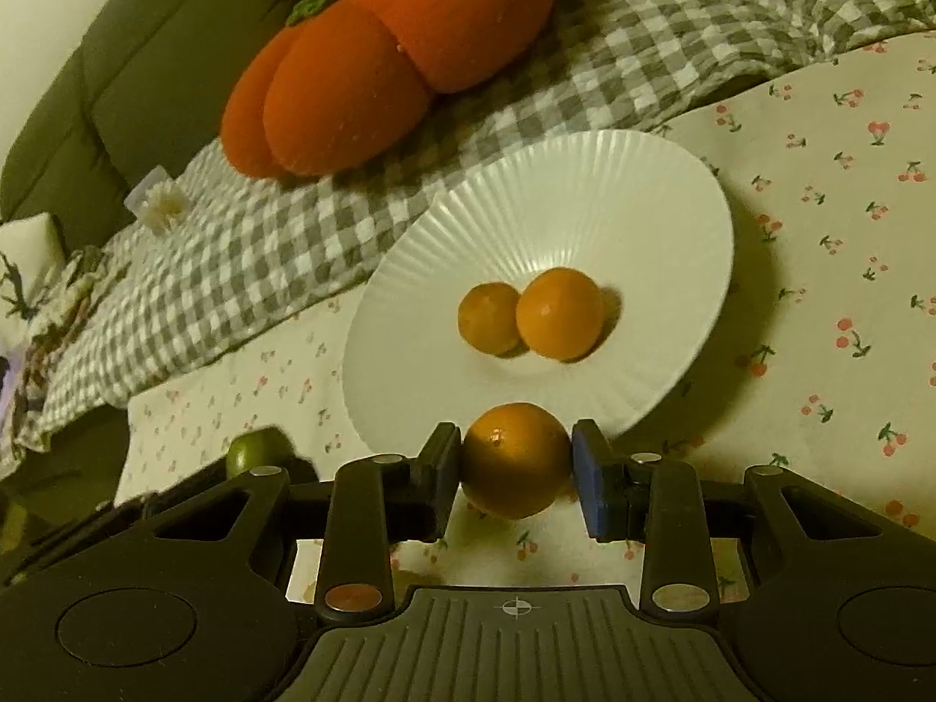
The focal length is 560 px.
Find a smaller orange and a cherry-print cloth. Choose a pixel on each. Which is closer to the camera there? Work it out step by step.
Smaller orange: pixel (486, 314), depth ≈ 27.4 cm
Cherry-print cloth: pixel (910, 345), depth ≈ 18.3 cm
Compare the depths: 18.3 < 27.4
Closer to the camera: cherry-print cloth
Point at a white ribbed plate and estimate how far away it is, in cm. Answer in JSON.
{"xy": [619, 206], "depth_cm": 28.8}
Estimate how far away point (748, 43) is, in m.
0.298
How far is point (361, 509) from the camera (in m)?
0.079
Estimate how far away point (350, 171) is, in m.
0.413
